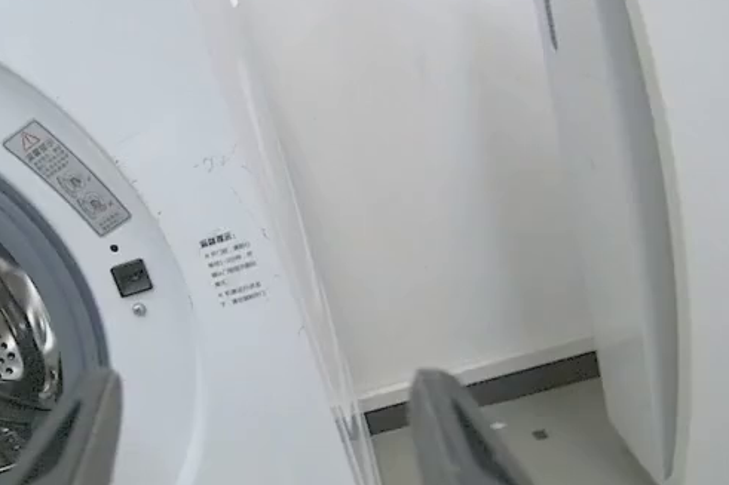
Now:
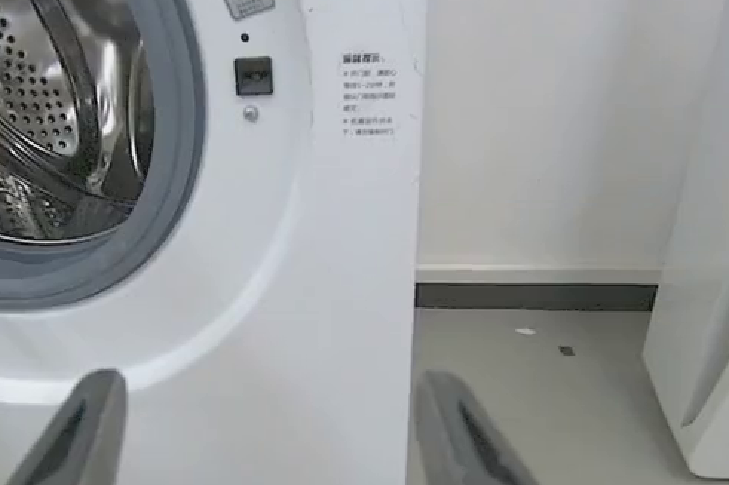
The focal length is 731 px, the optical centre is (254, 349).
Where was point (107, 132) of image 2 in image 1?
[48, 348]
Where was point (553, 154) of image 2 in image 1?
[461, 259]
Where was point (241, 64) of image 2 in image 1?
[117, 271]
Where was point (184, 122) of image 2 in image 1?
[83, 332]
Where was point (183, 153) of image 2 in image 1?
[89, 359]
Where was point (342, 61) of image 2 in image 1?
[200, 247]
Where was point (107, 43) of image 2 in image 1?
[23, 274]
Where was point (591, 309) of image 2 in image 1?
[549, 388]
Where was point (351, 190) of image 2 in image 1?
[246, 352]
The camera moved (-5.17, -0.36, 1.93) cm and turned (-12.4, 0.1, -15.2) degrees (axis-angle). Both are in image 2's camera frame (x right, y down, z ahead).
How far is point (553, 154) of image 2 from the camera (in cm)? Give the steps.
In image 1: (461, 259)
Lens distortion: small
Corrected for the turn = (461, 259) rotated by (12.4, -0.1, 15.2) degrees = (507, 155)
Disparity in x = 507 - 553 = -46 px
Pixels from centre = 507 - 254 = 253 px
Depth = (focal length * move right - pixels from centre * move ahead) / disparity = (731 * (-5.17) - 253 * 1.93) / (-46) = (-3779.27 - 488.29) / (-46) = -4267.56 / (-46) = 92.8 cm
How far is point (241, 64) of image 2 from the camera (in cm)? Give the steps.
In image 1: (117, 271)
Lens distortion: small
Corrected for the turn = (117, 271) rotated by (12.4, -0.1, 15.2) degrees = (157, 70)
Disparity in x = 157 - 241 = -84 px
Pixels from centre = 157 - 254 = -97 px
Depth = (focal length * move right - pixels from centre * move ahead) / disparity = (731 * (-5.17) - (-97) * 1.93) / (-84) = (-3779.27 - (-187.21)) / (-84) = -3592.06 / (-84) = 42.8 cm
